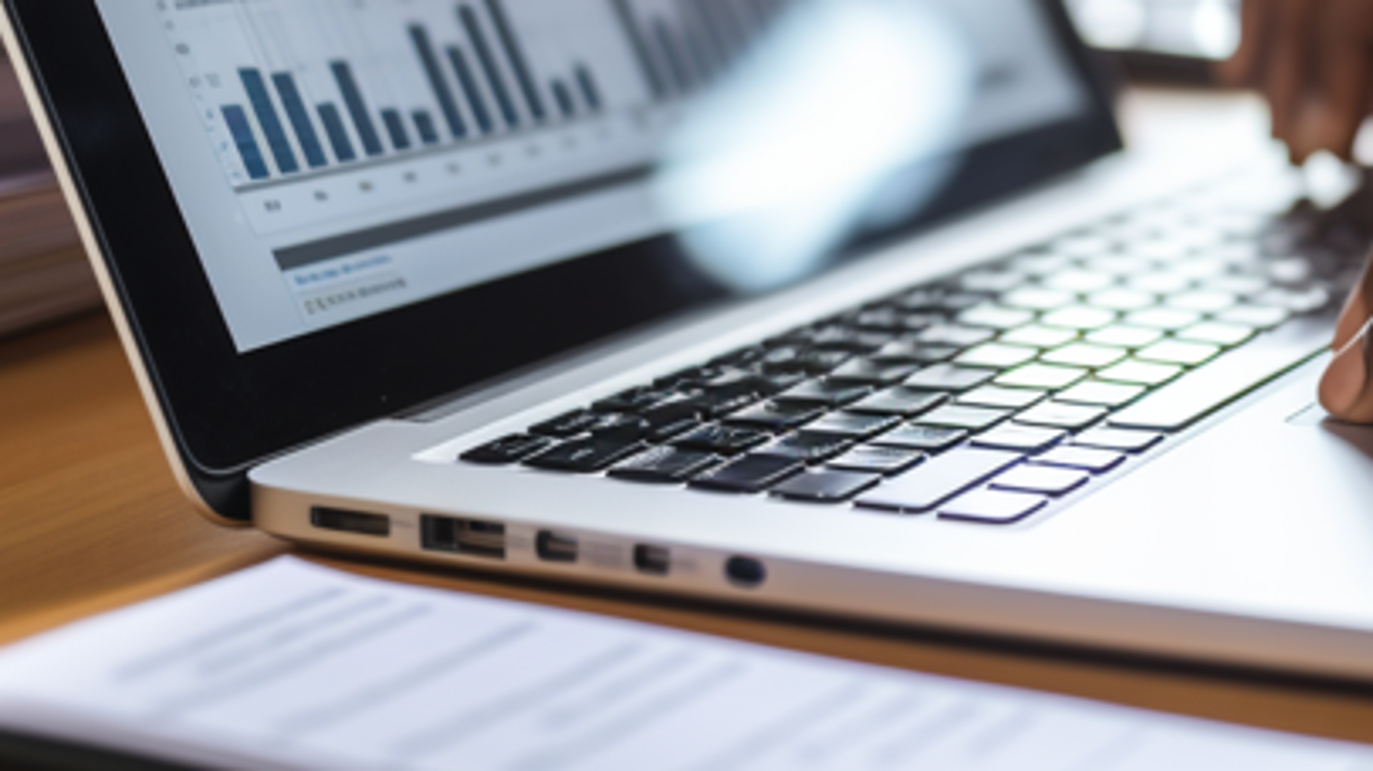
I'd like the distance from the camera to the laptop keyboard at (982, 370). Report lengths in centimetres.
The depth is 71.8 cm.
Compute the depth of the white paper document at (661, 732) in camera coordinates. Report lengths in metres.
Around 0.526 m.
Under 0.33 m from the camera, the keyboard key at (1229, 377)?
No.
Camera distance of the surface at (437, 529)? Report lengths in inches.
That's 25.2 in.
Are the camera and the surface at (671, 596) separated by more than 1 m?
No.
